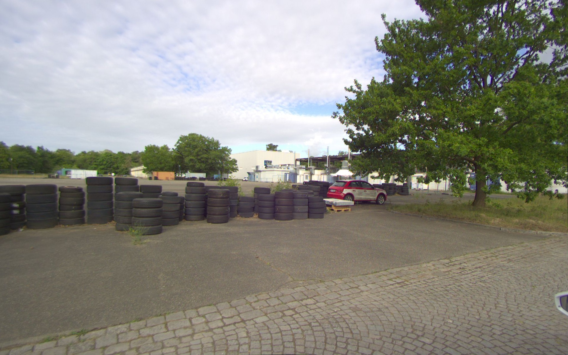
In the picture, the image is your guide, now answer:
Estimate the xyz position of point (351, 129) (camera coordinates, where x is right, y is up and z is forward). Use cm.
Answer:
(341, 253, 1526)

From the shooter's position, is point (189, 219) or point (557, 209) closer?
point (189, 219)

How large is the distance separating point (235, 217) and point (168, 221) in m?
2.60

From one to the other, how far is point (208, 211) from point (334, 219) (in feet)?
14.8

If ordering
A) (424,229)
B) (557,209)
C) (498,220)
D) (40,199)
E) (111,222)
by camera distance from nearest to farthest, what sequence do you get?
1. (40,199)
2. (111,222)
3. (424,229)
4. (498,220)
5. (557,209)

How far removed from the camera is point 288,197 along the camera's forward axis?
10.6m

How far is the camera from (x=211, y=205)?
910 cm

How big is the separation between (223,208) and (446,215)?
8977 millimetres

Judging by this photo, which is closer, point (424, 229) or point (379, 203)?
point (424, 229)

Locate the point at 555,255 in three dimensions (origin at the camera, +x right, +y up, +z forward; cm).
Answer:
(603, -163, 653)

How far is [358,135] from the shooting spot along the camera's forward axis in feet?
48.0

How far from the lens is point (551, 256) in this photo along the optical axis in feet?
20.8

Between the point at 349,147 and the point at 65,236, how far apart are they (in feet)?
38.7

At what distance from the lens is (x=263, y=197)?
10.7 metres

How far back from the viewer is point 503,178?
8.83 m

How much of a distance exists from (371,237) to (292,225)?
8.41 feet

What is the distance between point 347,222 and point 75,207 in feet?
27.0

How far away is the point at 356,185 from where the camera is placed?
17.4 metres

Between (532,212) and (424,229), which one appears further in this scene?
(532,212)

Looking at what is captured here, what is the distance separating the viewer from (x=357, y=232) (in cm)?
828

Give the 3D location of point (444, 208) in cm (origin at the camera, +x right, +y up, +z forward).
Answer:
(717, -125, 1319)

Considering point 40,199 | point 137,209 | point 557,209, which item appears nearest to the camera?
point 137,209

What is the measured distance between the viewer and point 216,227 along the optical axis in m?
8.14
